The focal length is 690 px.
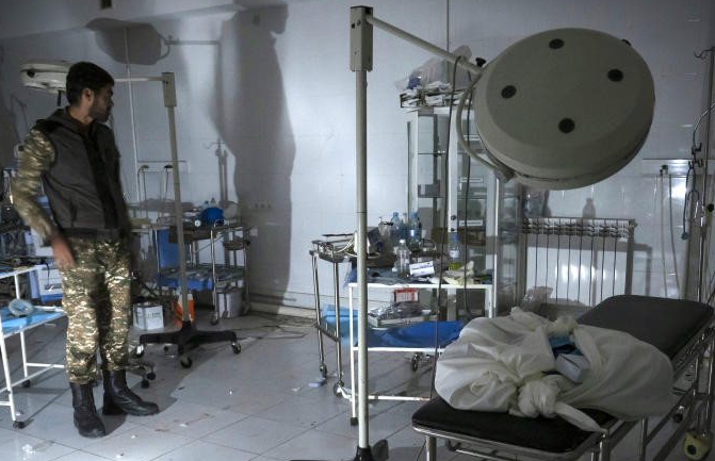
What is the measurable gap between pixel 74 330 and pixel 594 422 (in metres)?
2.71

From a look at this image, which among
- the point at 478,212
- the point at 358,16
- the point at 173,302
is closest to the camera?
the point at 358,16

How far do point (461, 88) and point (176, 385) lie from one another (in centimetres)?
263

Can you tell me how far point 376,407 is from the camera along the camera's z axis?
12.8 ft

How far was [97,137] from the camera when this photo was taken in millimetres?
3582

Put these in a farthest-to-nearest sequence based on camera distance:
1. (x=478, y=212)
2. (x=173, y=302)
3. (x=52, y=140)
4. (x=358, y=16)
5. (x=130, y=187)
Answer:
(x=130, y=187), (x=173, y=302), (x=478, y=212), (x=52, y=140), (x=358, y=16)

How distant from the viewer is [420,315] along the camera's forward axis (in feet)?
12.7

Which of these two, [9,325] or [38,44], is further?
[38,44]

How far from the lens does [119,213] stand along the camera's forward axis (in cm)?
364

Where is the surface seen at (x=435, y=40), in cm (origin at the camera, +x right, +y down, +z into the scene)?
(57, -139, 514)

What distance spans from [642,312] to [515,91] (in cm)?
152

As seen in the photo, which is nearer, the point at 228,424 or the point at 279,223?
the point at 228,424

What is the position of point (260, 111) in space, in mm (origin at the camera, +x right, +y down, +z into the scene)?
(-853, -1043, 6050)

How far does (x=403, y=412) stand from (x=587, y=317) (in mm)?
1269

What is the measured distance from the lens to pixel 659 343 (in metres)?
2.45

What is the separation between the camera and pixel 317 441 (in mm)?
3401

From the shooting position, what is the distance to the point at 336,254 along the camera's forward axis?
12.6ft

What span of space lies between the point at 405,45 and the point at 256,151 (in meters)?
1.67

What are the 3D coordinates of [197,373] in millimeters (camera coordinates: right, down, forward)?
(-1073, 958, 4521)

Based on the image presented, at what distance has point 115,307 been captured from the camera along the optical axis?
12.1 feet

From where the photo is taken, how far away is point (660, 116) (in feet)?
14.6

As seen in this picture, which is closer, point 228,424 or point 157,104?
point 228,424

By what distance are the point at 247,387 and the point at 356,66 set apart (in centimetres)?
244
